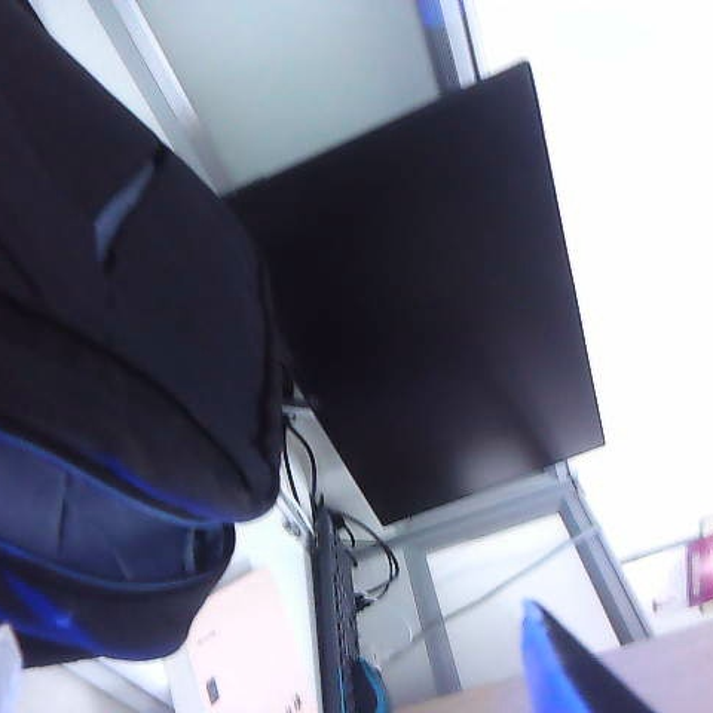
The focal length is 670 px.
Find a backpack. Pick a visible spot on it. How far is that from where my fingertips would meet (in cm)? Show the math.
Where the fingertips would meet: at (264, 628), depth ≈ 9.5 cm
Backpack: at (36, 340), depth ≈ 23.9 cm
Ahead = object depth - fingertip depth = 23.9 - 9.5 = 14.4 cm
Right of the fingertips ≈ -9.5 cm
Down from the fingertips ≈ -4.4 cm
Distance = sqrt(ahead^2 + right^2 + down^2) = sqrt(14.4^2 + (-9.5)^2 + (-4.4)^2) = 17.8 cm
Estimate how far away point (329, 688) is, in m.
0.72
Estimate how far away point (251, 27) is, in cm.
61.5
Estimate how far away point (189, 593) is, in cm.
37.1
